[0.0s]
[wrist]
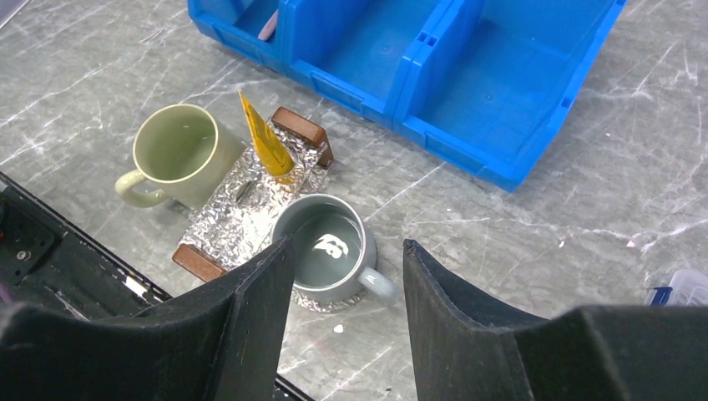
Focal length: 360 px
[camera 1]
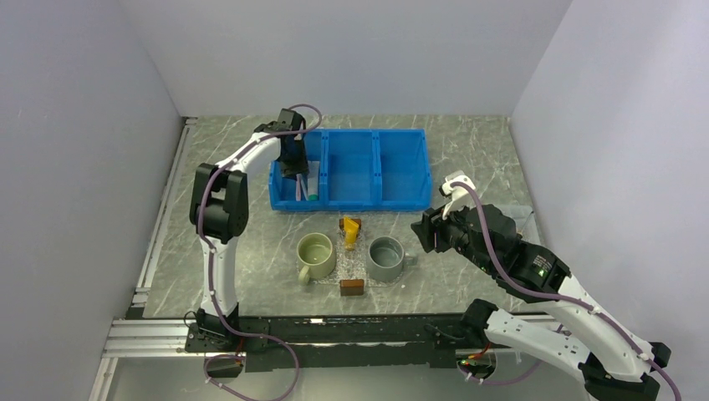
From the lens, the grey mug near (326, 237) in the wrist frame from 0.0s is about 42 cm away.
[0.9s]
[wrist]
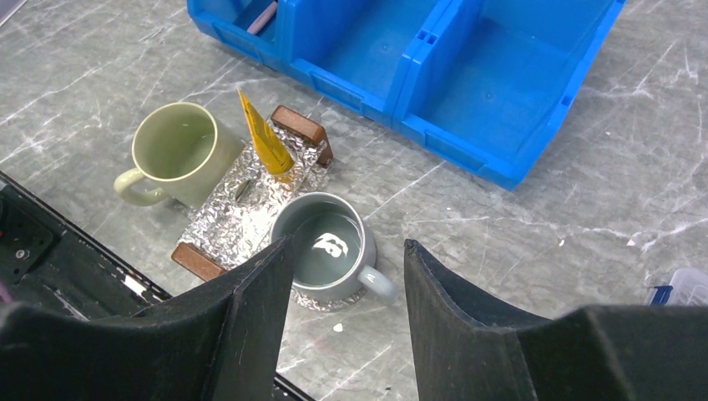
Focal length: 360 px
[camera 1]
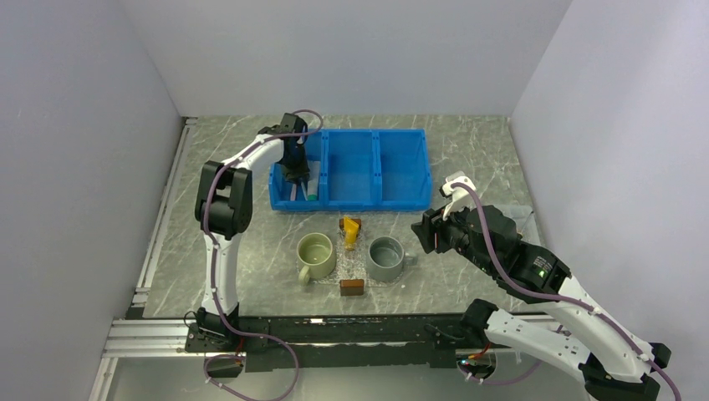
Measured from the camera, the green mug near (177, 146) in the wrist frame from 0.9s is 43 cm away.
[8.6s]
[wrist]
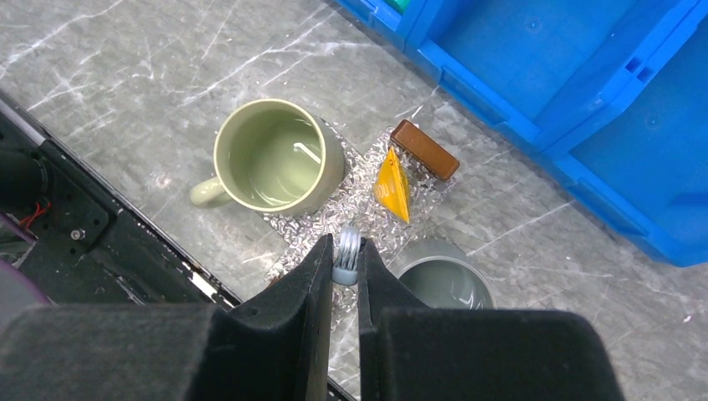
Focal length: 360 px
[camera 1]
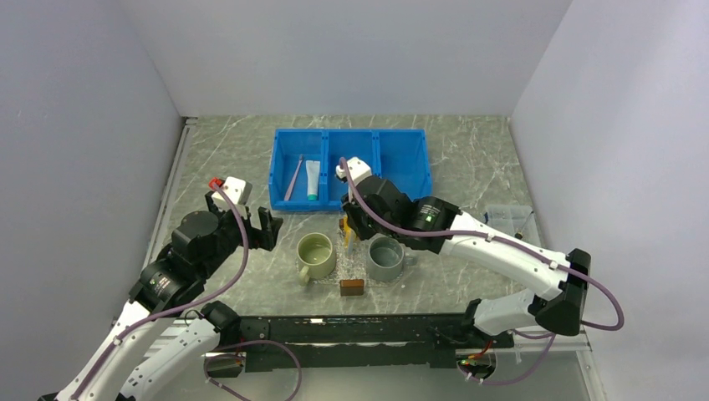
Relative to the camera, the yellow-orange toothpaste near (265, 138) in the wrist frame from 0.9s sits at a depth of 32 cm.
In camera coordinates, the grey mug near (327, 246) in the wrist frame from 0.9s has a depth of 42 cm.
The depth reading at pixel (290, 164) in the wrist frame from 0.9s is 38 cm.
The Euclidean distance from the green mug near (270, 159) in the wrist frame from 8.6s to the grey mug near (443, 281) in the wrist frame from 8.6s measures 21 cm.
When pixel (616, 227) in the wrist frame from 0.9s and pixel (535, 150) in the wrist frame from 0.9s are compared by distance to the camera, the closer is pixel (535, 150) in the wrist frame from 0.9s.
